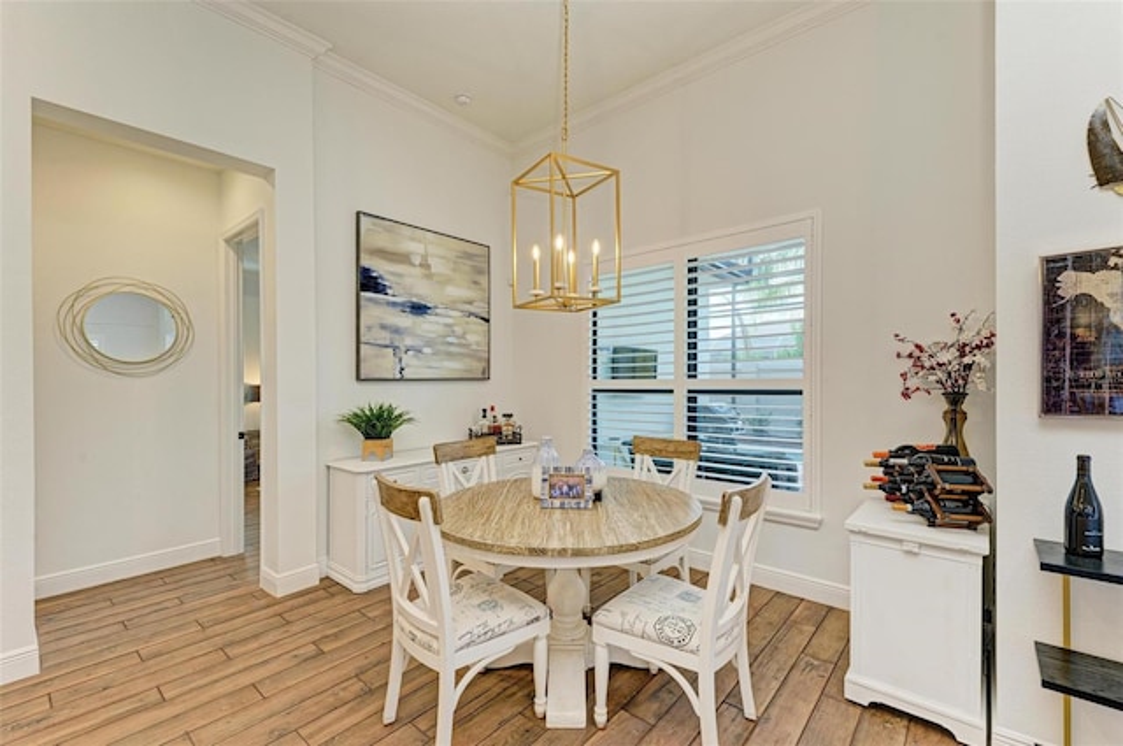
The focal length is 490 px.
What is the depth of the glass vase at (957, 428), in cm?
224.6
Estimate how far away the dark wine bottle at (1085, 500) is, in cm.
154.2
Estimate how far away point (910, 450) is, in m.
2.12
